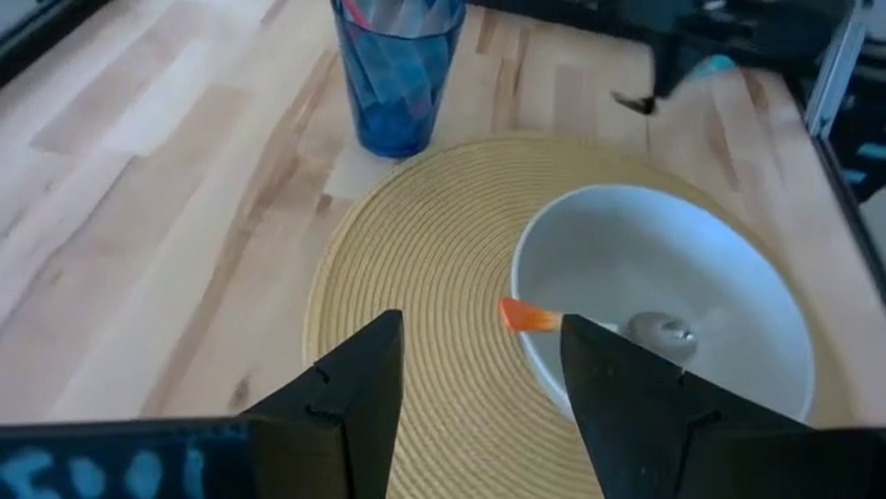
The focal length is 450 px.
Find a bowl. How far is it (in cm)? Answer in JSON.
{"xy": [626, 254], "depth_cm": 31.9}
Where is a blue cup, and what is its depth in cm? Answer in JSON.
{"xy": [404, 89], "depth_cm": 31.0}
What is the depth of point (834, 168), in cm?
43.9
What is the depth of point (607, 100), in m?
0.453
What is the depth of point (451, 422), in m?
0.261
